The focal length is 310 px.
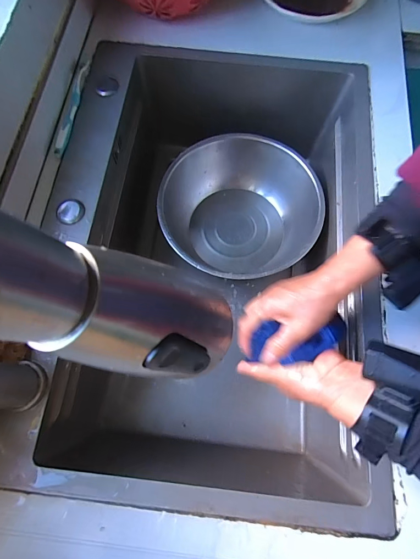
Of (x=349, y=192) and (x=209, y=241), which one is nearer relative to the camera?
(x=349, y=192)

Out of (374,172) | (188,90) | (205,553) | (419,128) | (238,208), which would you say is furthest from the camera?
(419,128)

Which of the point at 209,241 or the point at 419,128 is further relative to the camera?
the point at 419,128

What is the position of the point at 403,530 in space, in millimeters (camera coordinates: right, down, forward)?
(198, 257, 322)

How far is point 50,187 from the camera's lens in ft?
1.47

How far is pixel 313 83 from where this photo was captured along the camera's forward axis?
546 mm

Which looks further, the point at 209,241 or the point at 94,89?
the point at 209,241

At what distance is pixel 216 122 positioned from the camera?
66.0 centimetres

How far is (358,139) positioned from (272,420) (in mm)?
480

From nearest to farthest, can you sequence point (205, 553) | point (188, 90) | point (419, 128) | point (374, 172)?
point (205, 553), point (374, 172), point (188, 90), point (419, 128)

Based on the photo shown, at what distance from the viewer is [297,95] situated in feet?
1.89

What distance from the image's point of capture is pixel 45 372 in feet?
1.22

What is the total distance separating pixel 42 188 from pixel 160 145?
0.35 metres

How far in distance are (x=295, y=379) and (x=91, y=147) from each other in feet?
1.41

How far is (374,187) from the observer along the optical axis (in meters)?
0.45

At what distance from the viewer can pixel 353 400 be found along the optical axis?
0.30 m

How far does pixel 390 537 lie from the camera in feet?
1.04

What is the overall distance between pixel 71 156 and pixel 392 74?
21.23 inches

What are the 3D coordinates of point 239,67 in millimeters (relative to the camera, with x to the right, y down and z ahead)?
(50, -359, 530)

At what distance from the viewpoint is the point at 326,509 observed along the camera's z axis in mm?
324

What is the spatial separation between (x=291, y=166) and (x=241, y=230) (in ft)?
0.52

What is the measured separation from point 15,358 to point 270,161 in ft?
1.80

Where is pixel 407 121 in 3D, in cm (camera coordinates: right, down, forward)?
(30.4, -24.4, 48.5)
